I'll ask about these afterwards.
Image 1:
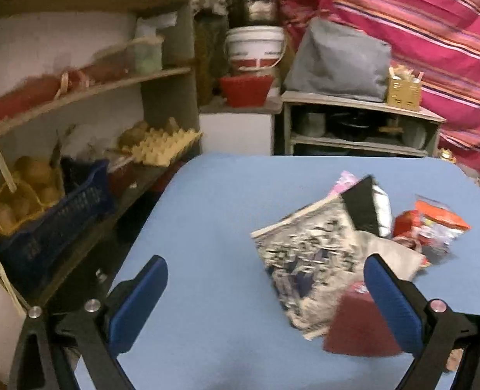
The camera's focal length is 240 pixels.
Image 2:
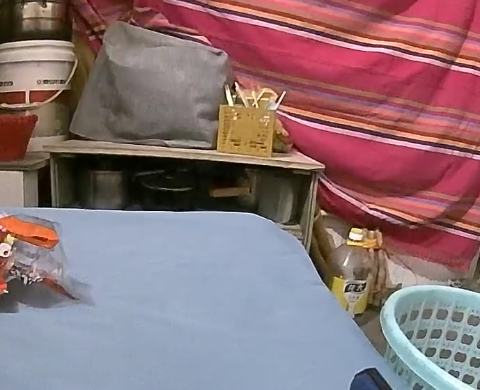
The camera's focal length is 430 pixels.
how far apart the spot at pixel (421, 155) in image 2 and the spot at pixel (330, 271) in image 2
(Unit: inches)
23.4 in

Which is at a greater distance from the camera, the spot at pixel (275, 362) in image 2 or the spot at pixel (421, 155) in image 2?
The spot at pixel (421, 155) in image 2

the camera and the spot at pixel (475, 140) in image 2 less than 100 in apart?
Yes

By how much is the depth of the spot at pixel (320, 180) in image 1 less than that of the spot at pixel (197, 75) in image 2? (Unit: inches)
29.5 in

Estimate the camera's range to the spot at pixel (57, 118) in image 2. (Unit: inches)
51.5 in

